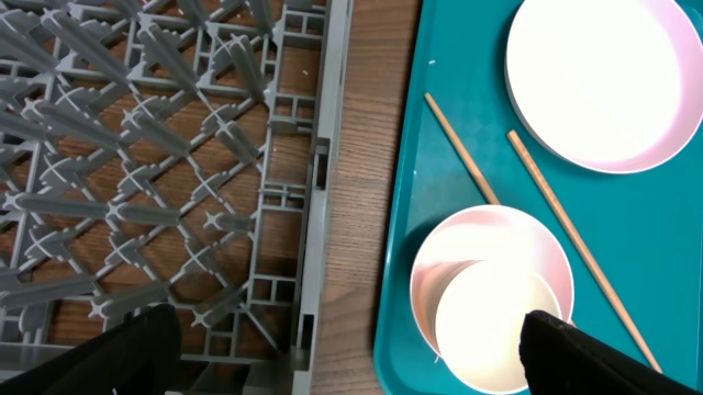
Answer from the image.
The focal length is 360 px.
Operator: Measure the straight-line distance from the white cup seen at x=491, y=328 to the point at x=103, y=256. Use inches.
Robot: 11.1 inches.
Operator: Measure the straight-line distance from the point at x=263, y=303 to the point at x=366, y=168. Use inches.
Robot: 5.3 inches.
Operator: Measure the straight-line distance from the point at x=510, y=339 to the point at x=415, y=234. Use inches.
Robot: 4.3 inches.
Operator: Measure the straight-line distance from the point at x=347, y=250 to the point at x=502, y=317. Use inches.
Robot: 5.0 inches.
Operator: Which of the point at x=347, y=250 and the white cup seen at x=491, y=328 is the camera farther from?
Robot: The point at x=347, y=250.
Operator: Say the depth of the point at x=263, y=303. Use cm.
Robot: 26.5 centimeters.
